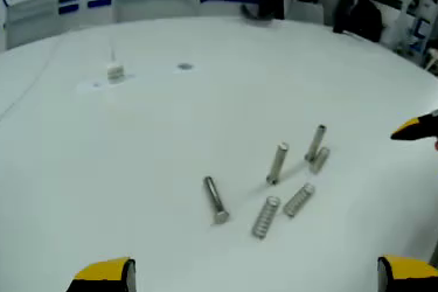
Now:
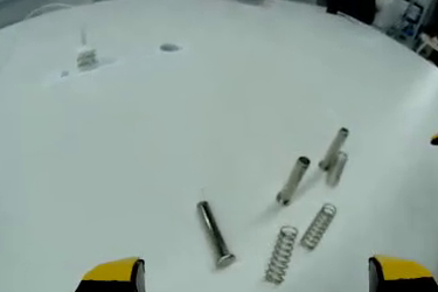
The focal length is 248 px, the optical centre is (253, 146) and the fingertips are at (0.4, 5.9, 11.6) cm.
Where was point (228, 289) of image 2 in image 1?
[222, 238]
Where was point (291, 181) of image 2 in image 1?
[275, 165]
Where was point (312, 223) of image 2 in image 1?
[293, 197]
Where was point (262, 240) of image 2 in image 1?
[252, 207]
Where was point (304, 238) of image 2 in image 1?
[285, 208]
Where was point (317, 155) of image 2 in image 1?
[303, 151]
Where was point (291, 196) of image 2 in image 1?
[278, 178]
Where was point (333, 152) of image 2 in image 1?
[315, 146]
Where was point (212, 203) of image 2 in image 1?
[214, 178]
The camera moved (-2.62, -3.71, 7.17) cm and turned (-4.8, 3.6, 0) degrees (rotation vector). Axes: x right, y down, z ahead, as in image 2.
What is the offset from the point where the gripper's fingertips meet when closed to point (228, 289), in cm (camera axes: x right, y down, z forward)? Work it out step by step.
In image 1: (222, 238)
Lens distortion: too large to triangulate
Depth by eye ~ 16.9 cm
Right of the camera ~ -1.9 cm
Down from the camera ~ 11.1 cm
From the fingertips = (right, down, depth) - fingertips = (-1.9, 11.1, 16.9) - (0.4, 5.9, 11.6) = (-2.3, 5.2, 5.3) cm
Between the fingers? no
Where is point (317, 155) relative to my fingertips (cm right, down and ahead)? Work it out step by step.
In image 1: (303, 151)
Lens distortion: small
Corrected for the turn = (303, 151) rotated by (4.8, -3.6, 0) degrees = (287, 130)
Shift in x = 287 - 317 = -30 px
Pixels from centre = 287 - 253 = 34 px
Depth = (focal length * move right - pixels from centre * move ahead) / shift = (248 * (-2.62) - 34 * 7.17) / (-30) = (-649.76 - 243.78) / (-30) = -893.54 / (-30) = 29.8 cm
Right of the camera ~ 7.9 cm
Down from the camera ~ 1.2 cm
From the fingertips = (right, down, depth) - fingertips = (7.9, 1.2, 29.8) - (0.4, 5.9, 11.6) = (7.5, -4.7, 18.2) cm
Between the fingers? no
